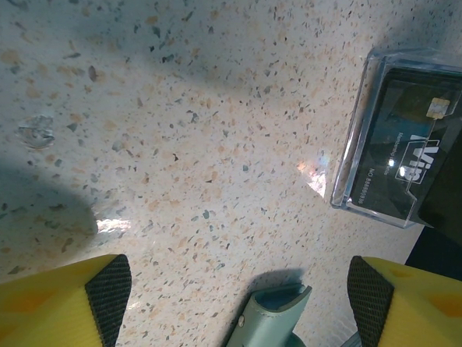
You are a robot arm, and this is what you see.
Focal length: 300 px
If the gripper's shell got scuffed by the dark VIP card at 409,147, which side, right or left in the camera's view, would the scuff most likely be on? right
If you cut the photo in half but wanted to keep the dark VIP card at 409,147, which half would you throw away, right or left? left
